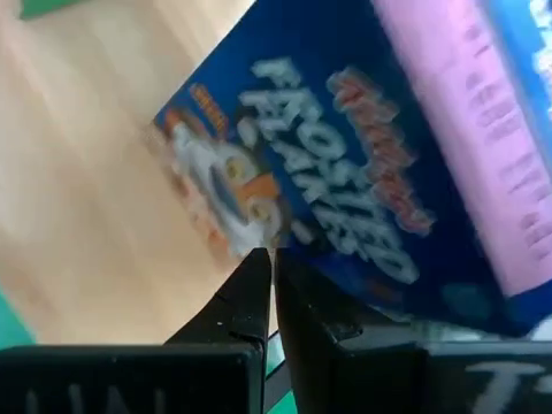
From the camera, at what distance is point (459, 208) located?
0.064m

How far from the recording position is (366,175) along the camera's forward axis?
74 mm

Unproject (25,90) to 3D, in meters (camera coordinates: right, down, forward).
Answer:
(-0.095, -0.044, 0.134)

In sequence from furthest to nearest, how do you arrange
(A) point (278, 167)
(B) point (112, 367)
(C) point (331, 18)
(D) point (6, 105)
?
(D) point (6, 105) > (A) point (278, 167) > (C) point (331, 18) > (B) point (112, 367)

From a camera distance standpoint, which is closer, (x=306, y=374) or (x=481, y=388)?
(x=481, y=388)

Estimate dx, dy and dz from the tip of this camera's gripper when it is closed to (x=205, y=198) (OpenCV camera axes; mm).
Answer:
(-28, -22, 30)

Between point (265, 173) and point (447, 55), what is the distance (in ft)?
0.174

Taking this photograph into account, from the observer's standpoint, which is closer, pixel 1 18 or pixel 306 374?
pixel 306 374

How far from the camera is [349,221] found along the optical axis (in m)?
0.085

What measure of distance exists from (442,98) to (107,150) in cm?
12.9

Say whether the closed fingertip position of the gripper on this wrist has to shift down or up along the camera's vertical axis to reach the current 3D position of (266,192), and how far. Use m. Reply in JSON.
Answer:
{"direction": "up", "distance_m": 0.022}

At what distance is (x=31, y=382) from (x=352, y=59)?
0.062 m

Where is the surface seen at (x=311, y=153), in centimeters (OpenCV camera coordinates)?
(0.7, -1.2, 8.3)

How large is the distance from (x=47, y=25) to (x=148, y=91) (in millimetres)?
45

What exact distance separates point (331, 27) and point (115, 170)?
0.376 ft

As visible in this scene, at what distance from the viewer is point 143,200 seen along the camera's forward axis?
0.153 m

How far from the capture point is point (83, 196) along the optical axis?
0.141 metres

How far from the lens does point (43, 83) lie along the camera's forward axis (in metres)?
0.137

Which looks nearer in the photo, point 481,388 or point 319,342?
point 481,388

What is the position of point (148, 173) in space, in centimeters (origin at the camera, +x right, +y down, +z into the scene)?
(-5.4, -1.4, 15.5)

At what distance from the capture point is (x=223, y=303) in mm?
72

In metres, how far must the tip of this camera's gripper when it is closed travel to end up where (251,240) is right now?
0.020

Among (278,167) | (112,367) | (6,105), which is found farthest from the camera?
(6,105)

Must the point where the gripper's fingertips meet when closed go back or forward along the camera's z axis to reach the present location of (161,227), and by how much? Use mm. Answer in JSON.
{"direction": "forward", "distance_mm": 47}

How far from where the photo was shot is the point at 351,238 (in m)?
0.087

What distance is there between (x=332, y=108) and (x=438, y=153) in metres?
0.021

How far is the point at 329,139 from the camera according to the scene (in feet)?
0.252
